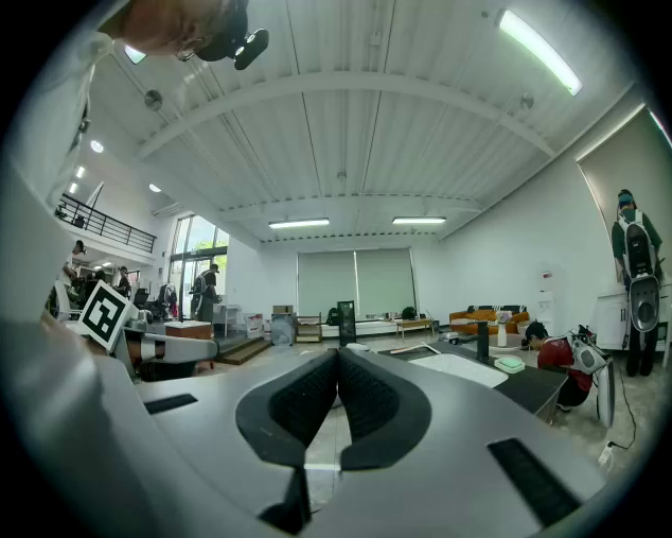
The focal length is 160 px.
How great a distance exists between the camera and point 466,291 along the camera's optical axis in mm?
3510

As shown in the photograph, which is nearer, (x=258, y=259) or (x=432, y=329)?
(x=432, y=329)

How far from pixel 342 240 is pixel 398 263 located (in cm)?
186.5

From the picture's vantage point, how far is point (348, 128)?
1463 millimetres

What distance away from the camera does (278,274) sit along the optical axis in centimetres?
475.7

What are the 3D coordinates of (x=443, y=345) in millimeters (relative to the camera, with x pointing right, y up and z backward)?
(692, -492, -856)

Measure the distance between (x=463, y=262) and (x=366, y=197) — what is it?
317.8 cm

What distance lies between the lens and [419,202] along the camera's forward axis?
2750 mm

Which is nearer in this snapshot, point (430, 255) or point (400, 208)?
point (400, 208)

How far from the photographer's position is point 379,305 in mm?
4680

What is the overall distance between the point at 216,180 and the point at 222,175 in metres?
0.177

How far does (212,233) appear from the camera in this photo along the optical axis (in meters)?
5.425

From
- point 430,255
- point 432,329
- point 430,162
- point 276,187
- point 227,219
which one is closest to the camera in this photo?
point 430,162

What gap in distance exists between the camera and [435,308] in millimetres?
4334

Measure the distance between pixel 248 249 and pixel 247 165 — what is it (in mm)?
3561

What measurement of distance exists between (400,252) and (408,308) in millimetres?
1759

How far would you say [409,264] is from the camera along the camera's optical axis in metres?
4.778

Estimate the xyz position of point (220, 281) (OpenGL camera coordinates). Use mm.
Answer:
(-4164, -453, -5093)

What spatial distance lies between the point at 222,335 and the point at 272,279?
2130 millimetres

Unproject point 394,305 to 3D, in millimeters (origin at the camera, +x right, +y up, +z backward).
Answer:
(1794, -1101, -4654)

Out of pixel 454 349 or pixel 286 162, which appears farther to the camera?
pixel 286 162

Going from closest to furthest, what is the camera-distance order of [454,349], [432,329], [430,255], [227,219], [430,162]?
[454,349] → [430,162] → [227,219] → [432,329] → [430,255]

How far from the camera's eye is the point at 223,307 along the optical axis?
3550mm
